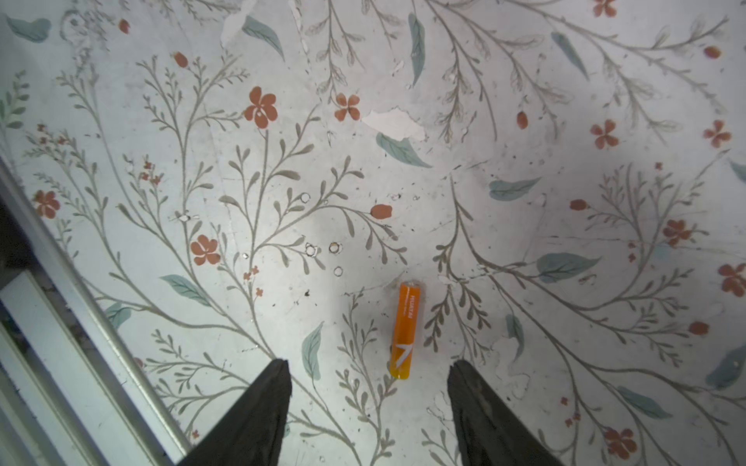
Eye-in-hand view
- Are you pointing at the battery closely enough that the miss is under 4 centimetres? Answer yes or no.
- Yes.
